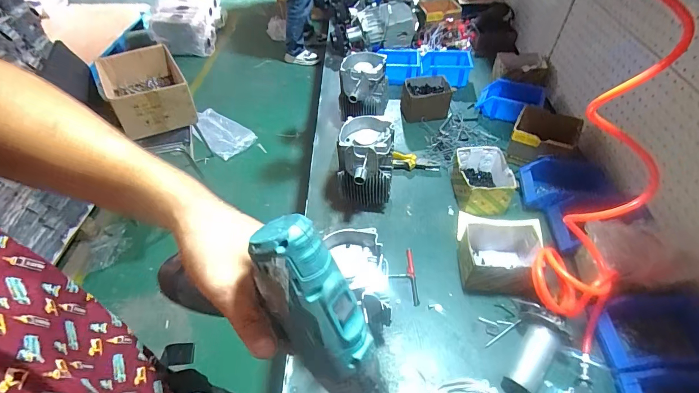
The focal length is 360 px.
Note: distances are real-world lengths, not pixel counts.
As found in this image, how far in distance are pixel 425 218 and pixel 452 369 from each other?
0.357 meters

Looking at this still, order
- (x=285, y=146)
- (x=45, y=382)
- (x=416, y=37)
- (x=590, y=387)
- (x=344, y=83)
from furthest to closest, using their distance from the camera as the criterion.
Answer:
(x=285, y=146)
(x=416, y=37)
(x=344, y=83)
(x=590, y=387)
(x=45, y=382)

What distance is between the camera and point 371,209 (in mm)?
891

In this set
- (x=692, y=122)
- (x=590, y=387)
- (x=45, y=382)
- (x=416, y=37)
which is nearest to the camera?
(x=45, y=382)

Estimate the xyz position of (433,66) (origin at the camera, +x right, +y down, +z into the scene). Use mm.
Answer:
(284, -443, 1218)

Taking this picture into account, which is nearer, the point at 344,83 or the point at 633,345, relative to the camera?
the point at 633,345

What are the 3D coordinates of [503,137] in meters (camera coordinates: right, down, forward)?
(0.451, -0.172, 1.050)

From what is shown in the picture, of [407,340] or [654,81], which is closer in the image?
[407,340]

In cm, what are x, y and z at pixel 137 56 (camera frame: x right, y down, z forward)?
(-92.6, -61.5, 157.0)

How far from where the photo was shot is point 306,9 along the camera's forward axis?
2354mm

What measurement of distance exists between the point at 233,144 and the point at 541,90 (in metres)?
1.668

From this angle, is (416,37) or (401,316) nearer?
(401,316)

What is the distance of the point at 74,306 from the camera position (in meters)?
0.259

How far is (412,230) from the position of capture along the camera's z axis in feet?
2.893

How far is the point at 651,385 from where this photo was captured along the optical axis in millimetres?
588

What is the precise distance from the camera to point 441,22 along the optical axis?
4.774 feet

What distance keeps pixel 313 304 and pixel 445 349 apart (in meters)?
0.540

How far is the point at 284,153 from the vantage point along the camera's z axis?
6.817 feet

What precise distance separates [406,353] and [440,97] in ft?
2.425

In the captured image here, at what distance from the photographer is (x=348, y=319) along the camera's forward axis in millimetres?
243

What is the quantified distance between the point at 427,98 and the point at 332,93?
0.378 metres

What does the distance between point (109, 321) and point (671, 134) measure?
1601mm

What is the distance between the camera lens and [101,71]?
1575 mm
